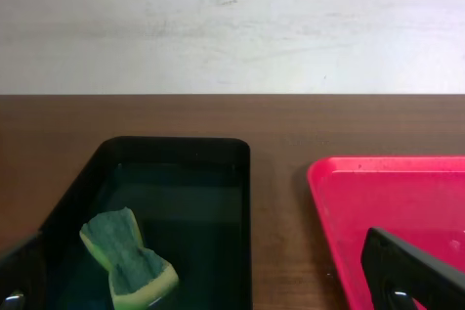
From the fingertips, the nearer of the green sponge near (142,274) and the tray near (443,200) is the green sponge.
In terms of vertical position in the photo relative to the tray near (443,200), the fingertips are further down.
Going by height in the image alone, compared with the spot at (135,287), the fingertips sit higher.
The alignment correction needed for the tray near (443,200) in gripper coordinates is 25.4 cm to the right and 14.2 cm down.
